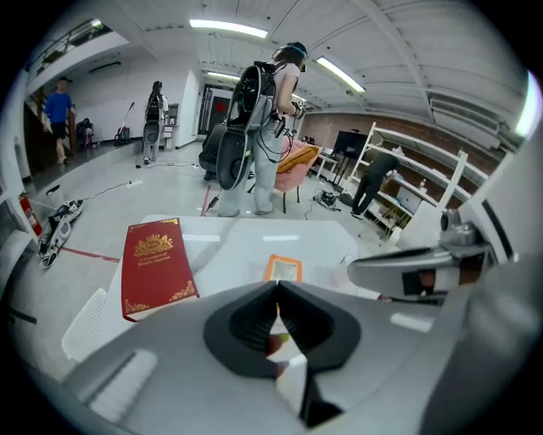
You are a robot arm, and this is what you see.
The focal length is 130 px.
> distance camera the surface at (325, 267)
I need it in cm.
Its depth is about 44.0 cm.
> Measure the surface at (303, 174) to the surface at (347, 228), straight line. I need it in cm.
They're about 97.9 cm apart.
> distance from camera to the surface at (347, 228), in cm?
167.3 cm or so.
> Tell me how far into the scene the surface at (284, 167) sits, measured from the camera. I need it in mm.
About 1281 mm.
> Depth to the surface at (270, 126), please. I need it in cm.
Its depth is about 78.3 cm.
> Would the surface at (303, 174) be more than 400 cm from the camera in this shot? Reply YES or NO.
NO.
